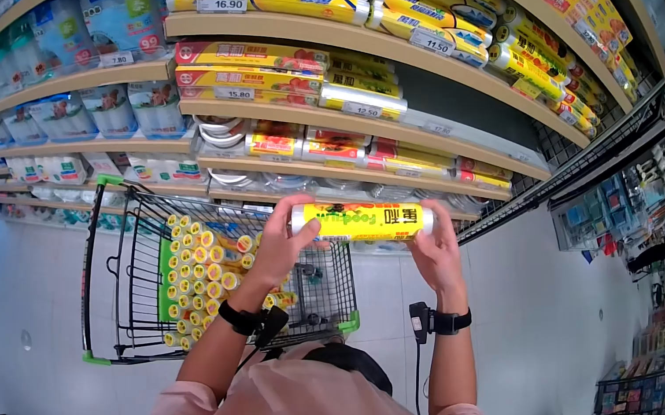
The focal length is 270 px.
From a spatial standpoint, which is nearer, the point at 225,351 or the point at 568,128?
the point at 225,351

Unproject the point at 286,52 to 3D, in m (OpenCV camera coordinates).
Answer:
(-0.092, -0.304, 0.466)

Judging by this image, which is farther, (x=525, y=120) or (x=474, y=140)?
(x=525, y=120)

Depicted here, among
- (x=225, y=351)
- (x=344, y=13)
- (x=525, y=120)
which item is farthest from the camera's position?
(x=525, y=120)

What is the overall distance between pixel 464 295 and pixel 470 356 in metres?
0.112

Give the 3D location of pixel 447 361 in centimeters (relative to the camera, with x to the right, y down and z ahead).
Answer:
(18.5, 25.0, 36.2)

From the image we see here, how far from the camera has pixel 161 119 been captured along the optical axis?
1.969ft

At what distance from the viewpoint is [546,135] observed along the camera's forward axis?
0.827 metres

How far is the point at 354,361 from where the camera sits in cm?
53.4

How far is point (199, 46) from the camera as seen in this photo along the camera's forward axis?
426 mm

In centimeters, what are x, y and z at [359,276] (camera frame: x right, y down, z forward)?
(16.5, 41.6, 161.2)

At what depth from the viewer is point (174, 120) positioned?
2.020 feet

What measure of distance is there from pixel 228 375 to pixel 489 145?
84.8cm

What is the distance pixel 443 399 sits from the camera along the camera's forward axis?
0.344 metres

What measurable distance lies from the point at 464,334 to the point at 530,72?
0.567 metres

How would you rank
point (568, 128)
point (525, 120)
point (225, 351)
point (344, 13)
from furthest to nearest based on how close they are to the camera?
point (525, 120) → point (568, 128) → point (344, 13) → point (225, 351)

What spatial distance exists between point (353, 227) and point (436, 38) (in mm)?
382

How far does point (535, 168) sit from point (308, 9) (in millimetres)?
867

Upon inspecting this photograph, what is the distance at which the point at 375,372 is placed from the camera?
51.7 cm

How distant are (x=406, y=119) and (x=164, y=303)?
874mm

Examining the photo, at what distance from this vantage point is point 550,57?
40.6 centimetres

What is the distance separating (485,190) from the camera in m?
0.969
